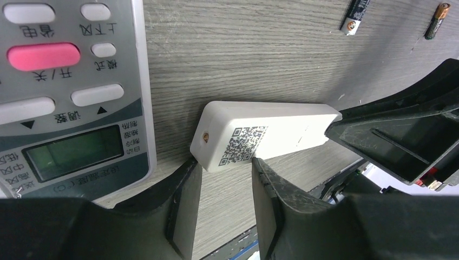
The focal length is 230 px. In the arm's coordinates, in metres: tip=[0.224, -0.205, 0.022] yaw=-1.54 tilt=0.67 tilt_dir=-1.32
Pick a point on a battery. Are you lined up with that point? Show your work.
Battery: pixel (437, 24)
Spot straight below the gripper: (224, 159)
Offset right in the picture ≈ 0.307 m
Offset up in the picture ≈ 0.026 m
Picture right, in the arm's axes = (cos(yaw), sin(yaw)) = (cos(-1.54), sin(-1.54)) = (0.031, -1.000)
Picture up, in the arm's axes = (-sin(yaw), cos(yaw)) = (1.000, 0.031)
Move = offset right × picture right + offset up × picture up = 0.307 × (0.031, -1.000) + 0.026 × (1.000, 0.031) = (0.036, -0.306) m
Target = tip + move = (0.224, -0.205) + (0.036, -0.306) = (0.260, -0.511) m
Length of the move = √(0.036² + (-0.306)²) = 0.308 m
Lined up (within 0.02 m)? 0.308 ≥ 0.02, so no
